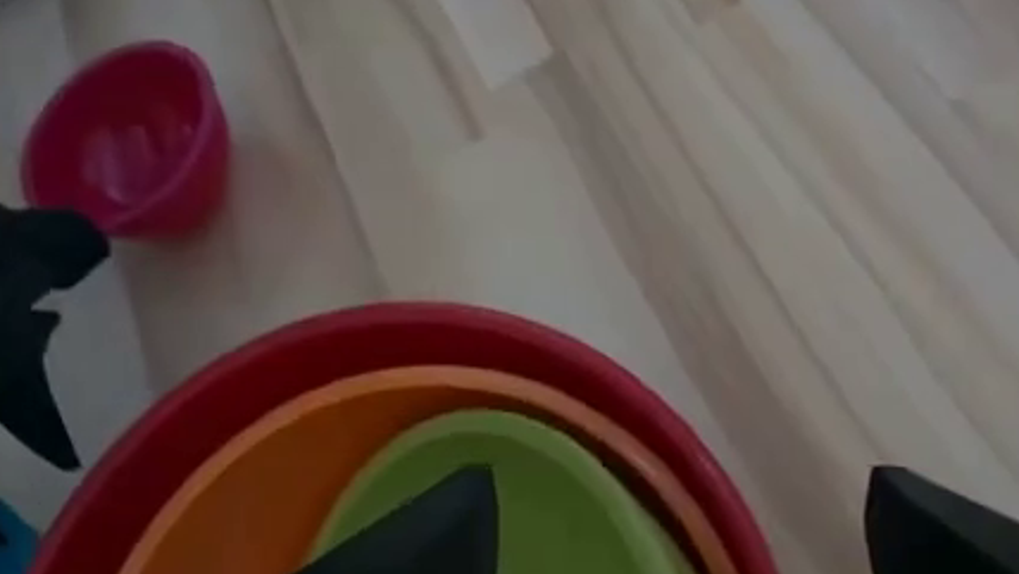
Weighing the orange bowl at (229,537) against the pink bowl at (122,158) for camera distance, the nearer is the orange bowl.
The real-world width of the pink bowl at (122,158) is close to 0.108 m.
